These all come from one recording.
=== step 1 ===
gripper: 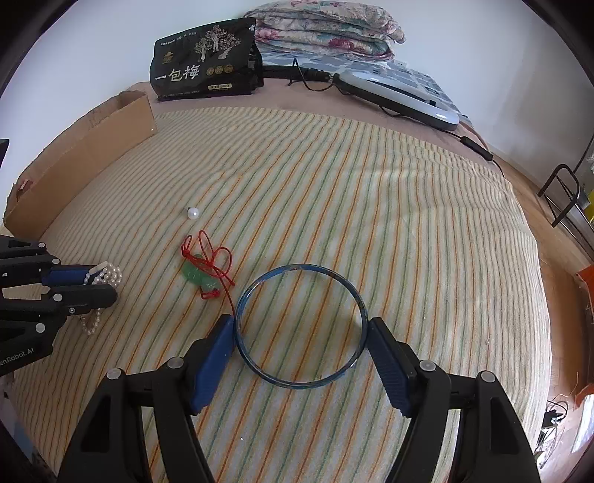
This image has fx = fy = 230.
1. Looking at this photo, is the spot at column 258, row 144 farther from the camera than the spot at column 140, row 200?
Yep.
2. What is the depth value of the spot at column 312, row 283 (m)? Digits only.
0.134
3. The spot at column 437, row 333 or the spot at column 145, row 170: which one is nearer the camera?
spot at column 437, row 333
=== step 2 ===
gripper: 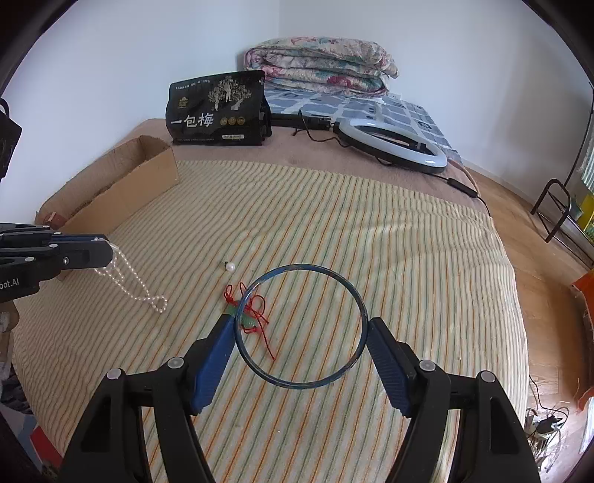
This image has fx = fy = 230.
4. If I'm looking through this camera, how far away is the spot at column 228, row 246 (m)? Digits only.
0.227
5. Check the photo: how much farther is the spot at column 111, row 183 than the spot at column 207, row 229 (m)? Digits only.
0.067
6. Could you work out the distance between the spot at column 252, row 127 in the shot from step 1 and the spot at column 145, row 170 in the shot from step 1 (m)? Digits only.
0.129
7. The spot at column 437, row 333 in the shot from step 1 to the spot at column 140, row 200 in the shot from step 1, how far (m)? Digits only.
0.252
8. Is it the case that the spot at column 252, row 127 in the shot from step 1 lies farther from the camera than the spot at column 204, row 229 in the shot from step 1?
Yep.
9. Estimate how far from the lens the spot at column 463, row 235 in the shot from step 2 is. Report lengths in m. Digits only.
0.256
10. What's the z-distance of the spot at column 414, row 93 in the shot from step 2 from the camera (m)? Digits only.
1.049
